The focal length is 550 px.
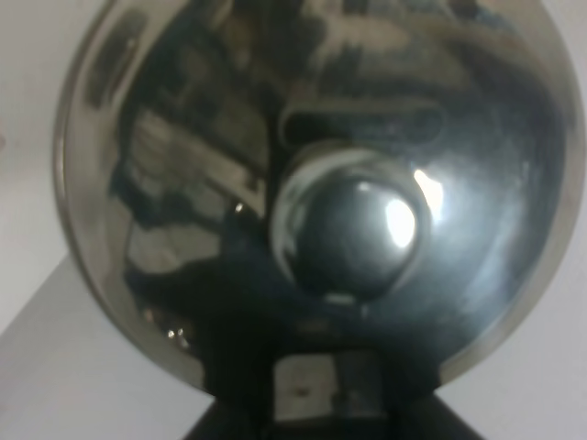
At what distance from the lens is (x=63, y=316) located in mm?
351

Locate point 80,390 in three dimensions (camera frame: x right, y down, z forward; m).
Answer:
(-0.132, 0.104, 0.348)

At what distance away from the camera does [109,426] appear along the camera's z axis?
34.3 centimetres

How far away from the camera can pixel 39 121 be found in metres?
0.265

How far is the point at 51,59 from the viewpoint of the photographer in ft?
0.794

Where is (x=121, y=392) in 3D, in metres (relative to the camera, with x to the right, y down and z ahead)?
(-0.105, 0.105, 0.344)

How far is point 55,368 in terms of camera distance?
1.155 feet

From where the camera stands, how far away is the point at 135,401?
343 millimetres

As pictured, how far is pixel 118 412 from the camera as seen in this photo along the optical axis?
1.128 feet

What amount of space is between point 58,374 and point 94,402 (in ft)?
0.097

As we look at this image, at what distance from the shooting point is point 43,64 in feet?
0.790

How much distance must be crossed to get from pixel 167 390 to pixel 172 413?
0.55 inches

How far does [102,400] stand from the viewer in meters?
0.346

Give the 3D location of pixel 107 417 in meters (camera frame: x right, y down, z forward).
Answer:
(-0.114, 0.120, 0.345)
